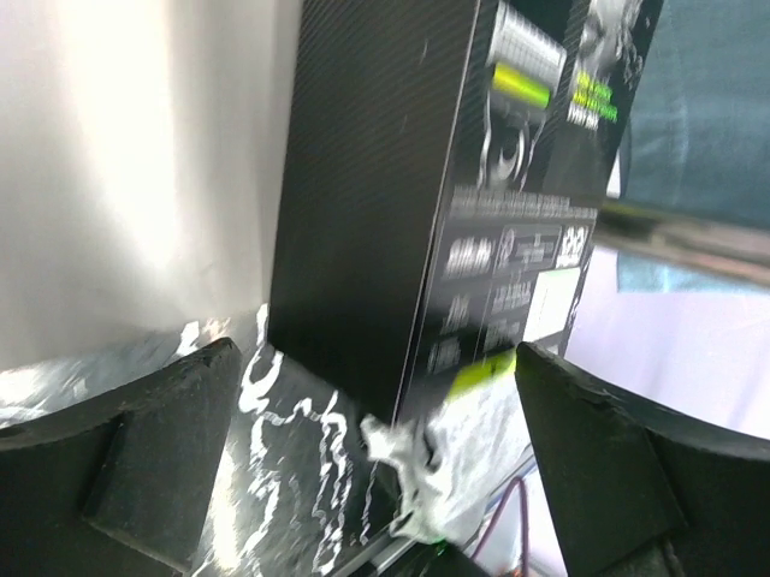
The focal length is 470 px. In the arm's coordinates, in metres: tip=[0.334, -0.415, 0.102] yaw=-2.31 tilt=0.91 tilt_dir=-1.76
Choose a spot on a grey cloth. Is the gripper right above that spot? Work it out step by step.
Grey cloth: pixel (702, 107)
Spot straight below the gripper: (380, 353)
Error right in the picture ≈ 0.149 m
Error up in the picture ≈ 0.071 m
Picture right, in the arm's axes = (cos(yaw), sin(yaw)) = (cos(-2.31), sin(-2.31)) = (-0.674, -0.739)
Picture up, in the arm's axes = (-sin(yaw), cos(yaw)) = (0.739, -0.674)
Move = error right × picture right + error up × picture up = 0.149 × (-0.674, -0.739) + 0.071 × (0.739, -0.674) = (-0.048, -0.158) m
Goal = tip + move = (0.334, -0.415) + (-0.048, -0.158) = (0.286, -0.573) m
Distance to move = √((-0.048)² + (-0.158)²) = 0.165 m
Lined up (within 0.02 m)? 0.165 ≥ 0.02, so no
